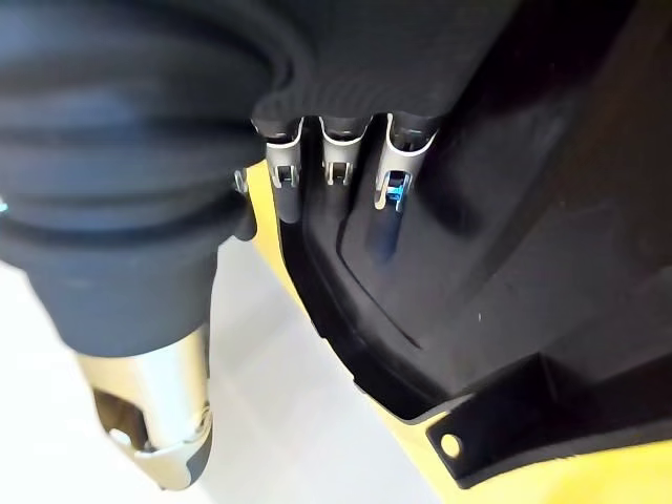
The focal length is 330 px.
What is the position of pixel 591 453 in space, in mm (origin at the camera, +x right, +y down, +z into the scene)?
(88, 60, 106)

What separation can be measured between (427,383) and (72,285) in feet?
0.543

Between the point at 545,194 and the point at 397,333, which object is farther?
the point at 397,333

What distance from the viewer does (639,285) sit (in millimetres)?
92

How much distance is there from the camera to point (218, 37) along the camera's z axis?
0.046 m

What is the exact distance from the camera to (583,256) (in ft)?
0.327

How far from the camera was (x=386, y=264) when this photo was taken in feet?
0.531

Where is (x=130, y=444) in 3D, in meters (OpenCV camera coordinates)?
(-0.055, 0.052, 0.097)

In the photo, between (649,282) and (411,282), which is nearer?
(649,282)

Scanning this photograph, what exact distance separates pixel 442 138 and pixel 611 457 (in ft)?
0.525

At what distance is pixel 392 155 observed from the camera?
103 mm

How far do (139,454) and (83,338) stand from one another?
48 mm

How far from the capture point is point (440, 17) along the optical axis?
57mm

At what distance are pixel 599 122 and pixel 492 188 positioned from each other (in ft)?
0.101

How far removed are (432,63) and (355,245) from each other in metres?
0.111

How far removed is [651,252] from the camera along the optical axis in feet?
0.278

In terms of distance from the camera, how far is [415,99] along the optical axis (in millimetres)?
75

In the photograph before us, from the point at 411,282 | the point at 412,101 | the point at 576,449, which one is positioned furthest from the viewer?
the point at 411,282

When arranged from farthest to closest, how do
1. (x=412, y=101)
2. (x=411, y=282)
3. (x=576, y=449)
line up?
(x=411, y=282)
(x=576, y=449)
(x=412, y=101)

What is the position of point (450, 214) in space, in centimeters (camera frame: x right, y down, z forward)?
(4.9, -2.0, 12.4)

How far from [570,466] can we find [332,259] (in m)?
0.162

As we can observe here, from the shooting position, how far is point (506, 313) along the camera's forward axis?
0.124 m

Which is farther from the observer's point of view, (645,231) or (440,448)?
(440,448)
